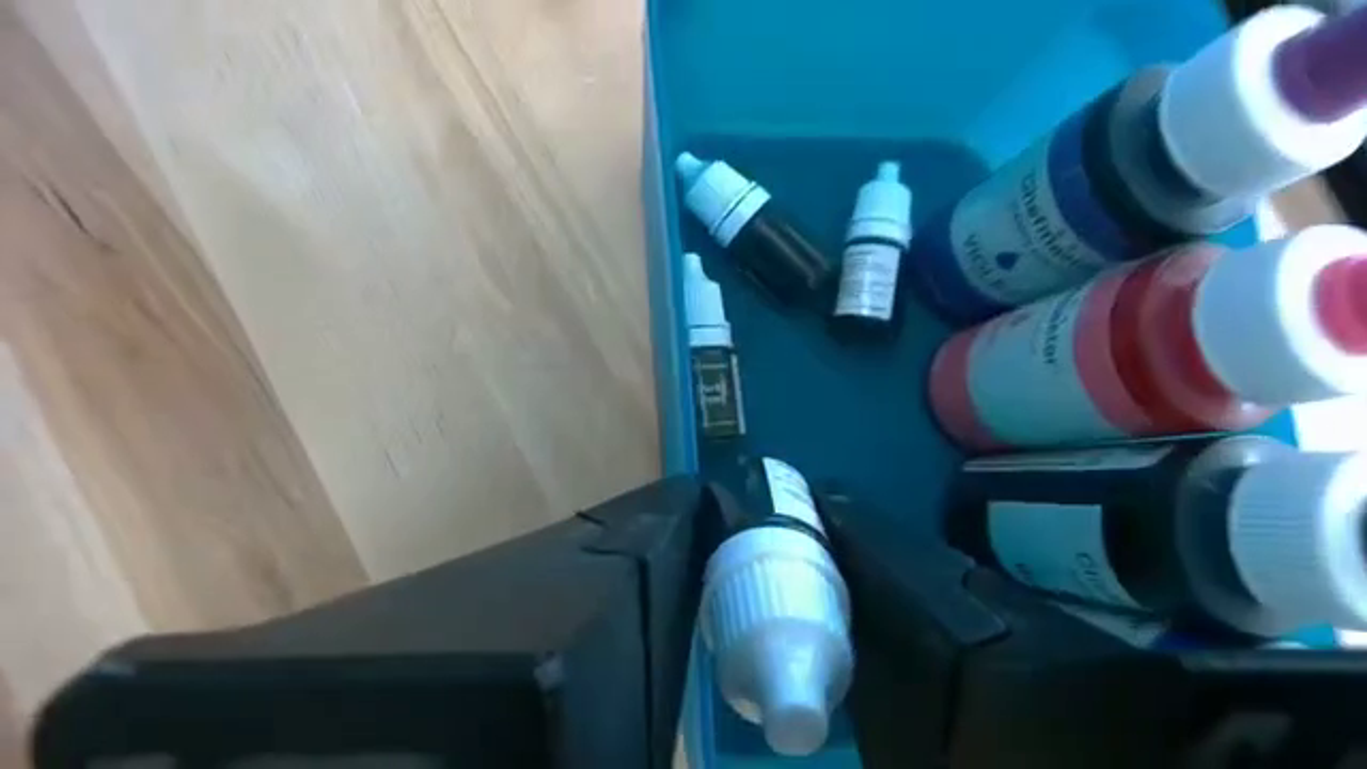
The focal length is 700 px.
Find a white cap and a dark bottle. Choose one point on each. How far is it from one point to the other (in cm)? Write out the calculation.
White cap: at (1297, 500), depth ≈ 10.2 cm
Dark bottle: at (1199, 532), depth ≈ 11.5 cm
Difference across the image ≈ 0.9 cm
Depth difference = 11.5 - 10.2 = 1.3 cm
Distance = √(difference across the image² + depth difference²) = √(0.9² + 1.3²) = 1.6 cm
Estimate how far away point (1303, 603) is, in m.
0.104
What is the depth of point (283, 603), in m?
0.147
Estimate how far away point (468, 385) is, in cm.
16.3
